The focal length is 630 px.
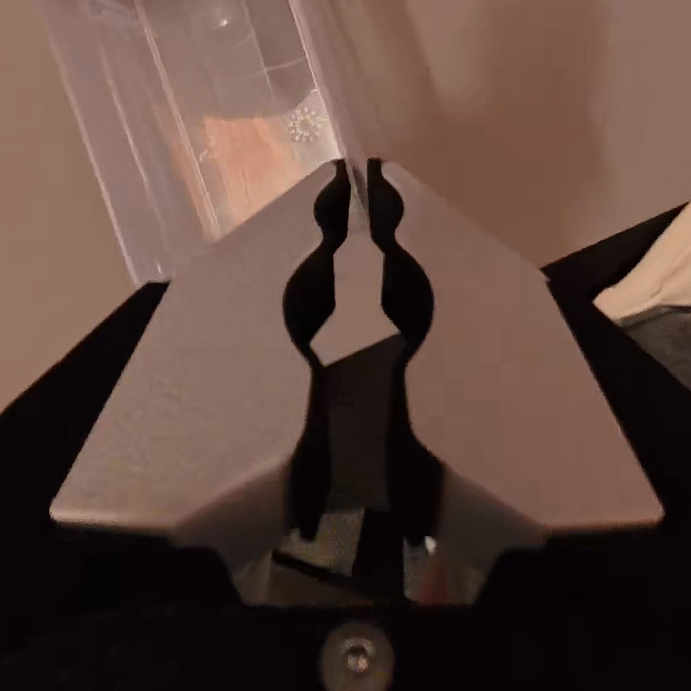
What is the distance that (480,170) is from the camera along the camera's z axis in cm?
28.2

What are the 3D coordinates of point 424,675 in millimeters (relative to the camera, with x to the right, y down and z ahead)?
(6, 25, 55)

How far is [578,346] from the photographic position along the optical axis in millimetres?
86

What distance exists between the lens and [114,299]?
321 mm

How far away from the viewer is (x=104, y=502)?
0.232 feet

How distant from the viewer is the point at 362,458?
491 mm

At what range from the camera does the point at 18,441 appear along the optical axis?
7.6cm

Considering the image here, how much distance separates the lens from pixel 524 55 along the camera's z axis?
9.80 inches

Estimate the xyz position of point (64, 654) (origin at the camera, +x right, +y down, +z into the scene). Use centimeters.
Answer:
(-2.3, 2.4, 5.7)

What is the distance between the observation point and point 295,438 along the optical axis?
76mm

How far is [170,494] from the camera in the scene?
0.07m

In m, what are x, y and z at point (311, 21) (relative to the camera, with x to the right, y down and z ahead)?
(-0.012, -0.108, 0.191)
